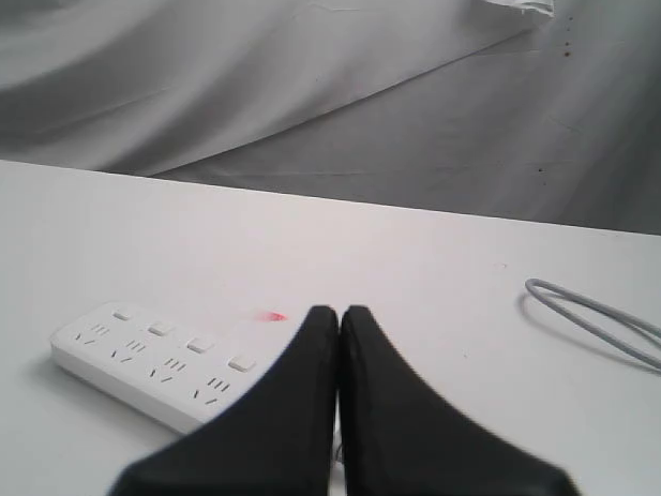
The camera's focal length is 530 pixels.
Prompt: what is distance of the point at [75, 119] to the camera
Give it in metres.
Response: roughly 1.302 metres

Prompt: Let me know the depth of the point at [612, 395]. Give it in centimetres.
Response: roughly 39.6 centimetres

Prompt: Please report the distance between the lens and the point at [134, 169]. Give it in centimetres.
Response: roughly 133.2 centimetres

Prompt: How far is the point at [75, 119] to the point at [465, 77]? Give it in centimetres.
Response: roughly 93.6 centimetres

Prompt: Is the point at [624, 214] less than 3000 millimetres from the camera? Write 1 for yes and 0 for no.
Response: 1

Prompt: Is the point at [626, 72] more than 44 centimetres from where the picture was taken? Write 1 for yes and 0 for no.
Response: 1

